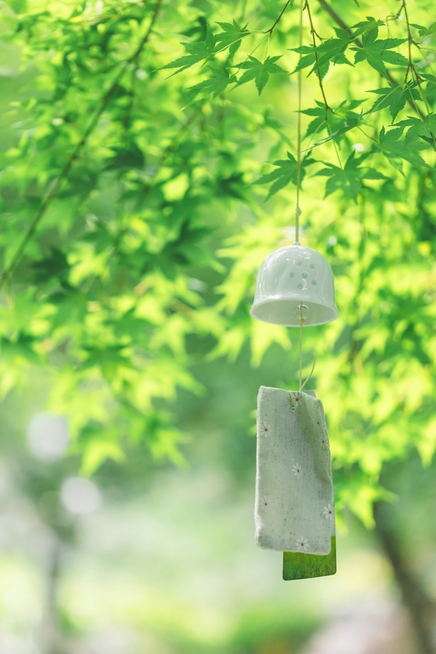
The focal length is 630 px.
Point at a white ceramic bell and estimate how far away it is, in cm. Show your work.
Position in the image: (295, 288)
Edges: (255, 293), (334, 283)
Apparent size = √((334 - 255)² + (293 - 283)²) = 80 px
Actual size ≈ 6.3 cm
Depth = focal length × actual size / apparent size = 630 × 6.3 / 80 = 49.6 cm
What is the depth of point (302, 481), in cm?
49.6
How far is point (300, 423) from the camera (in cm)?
51.1
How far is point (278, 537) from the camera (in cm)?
46.6
